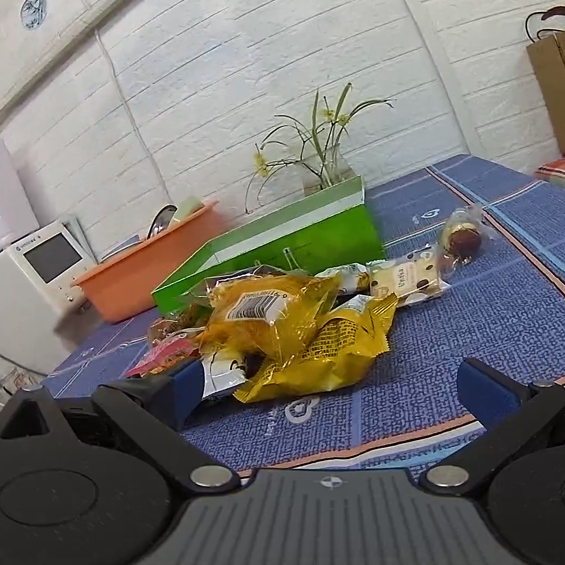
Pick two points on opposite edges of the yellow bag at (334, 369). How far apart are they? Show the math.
True size ~ 3.7 cm
Edge pixels: (311, 340), (347, 386)
Size in the image = sqrt((347 - 311)**2 + (386 - 340)**2) = 58 px
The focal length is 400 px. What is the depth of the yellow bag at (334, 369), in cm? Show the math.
Distance from the camera = focal length * true size / size in the image = 400 * 3.7 / 58 = 25.5 cm
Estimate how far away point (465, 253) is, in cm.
34.4
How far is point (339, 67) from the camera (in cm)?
77.2
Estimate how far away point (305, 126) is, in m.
0.817
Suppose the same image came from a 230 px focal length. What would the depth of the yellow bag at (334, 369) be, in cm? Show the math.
Distance from the camera = focal length * true size / size in the image = 230 * 3.7 / 58 = 14.7 cm
